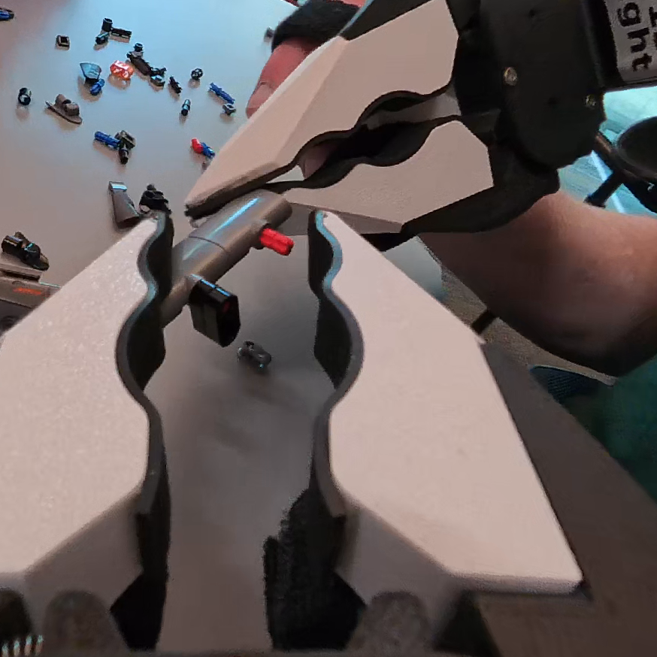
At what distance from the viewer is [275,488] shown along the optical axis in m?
0.245

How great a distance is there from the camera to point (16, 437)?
0.074m

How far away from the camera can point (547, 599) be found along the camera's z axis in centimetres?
6.7

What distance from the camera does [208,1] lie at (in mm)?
589

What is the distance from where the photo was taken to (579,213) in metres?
0.344

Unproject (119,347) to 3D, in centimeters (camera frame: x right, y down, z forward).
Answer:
(-3.3, 0.3, 8.9)

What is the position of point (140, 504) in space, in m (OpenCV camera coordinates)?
(-0.022, 0.020, 0.069)

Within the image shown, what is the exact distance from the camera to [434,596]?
2.65 inches

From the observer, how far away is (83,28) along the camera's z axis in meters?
0.429

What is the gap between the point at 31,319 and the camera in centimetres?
9.2

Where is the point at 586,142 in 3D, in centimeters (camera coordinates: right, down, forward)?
(8.8, -6.7, 22.5)

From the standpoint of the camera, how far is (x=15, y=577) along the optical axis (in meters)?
0.060
